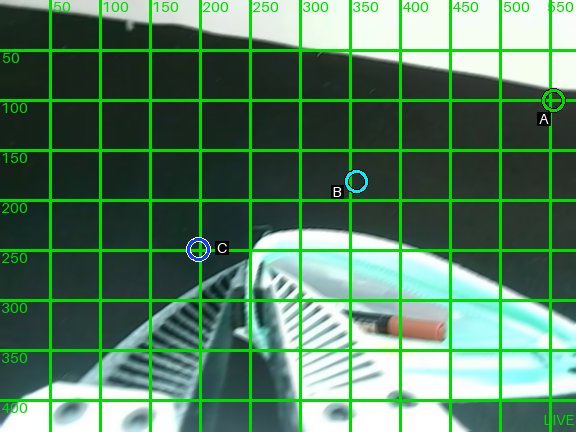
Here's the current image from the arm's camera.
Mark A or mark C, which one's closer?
Mark C is closer.
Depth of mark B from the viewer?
31.2 cm or so.
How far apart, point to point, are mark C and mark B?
Close to 12.9 cm.
